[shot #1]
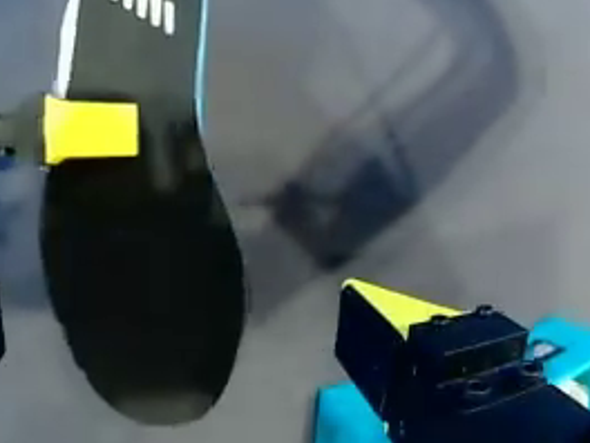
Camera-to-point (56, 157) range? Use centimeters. Around 16.1 cm
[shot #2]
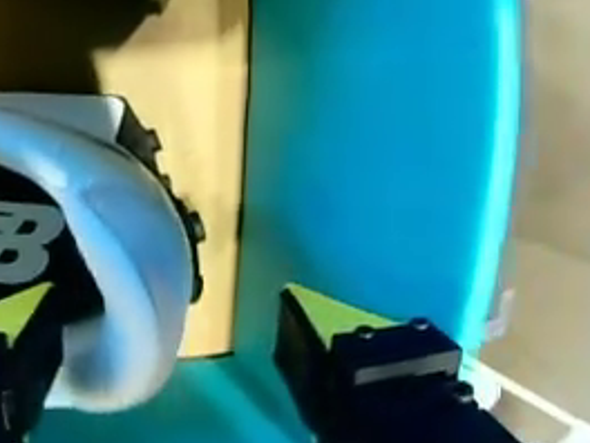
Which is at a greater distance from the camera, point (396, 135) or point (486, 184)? Point (396, 135)
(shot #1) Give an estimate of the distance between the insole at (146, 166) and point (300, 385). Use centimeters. Around 35.6 cm
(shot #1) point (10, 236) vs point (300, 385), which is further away Point (300, 385)
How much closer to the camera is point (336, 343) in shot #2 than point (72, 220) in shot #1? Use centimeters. 9.2 cm
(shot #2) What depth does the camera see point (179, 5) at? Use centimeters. Around 18.2 cm
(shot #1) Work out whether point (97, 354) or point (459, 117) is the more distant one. Point (459, 117)
